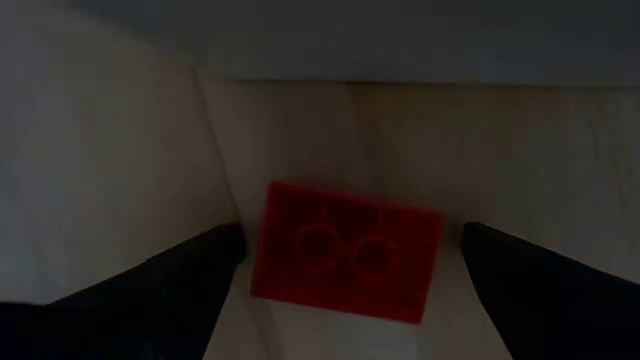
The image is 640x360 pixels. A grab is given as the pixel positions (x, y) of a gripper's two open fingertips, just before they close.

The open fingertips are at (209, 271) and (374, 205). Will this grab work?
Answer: No

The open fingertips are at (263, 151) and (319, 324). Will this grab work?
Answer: Yes

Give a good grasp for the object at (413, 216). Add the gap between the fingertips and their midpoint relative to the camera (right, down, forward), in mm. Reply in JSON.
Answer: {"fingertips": [[326, 322], [359, 156]], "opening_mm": 56, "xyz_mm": [7, 19, 105]}

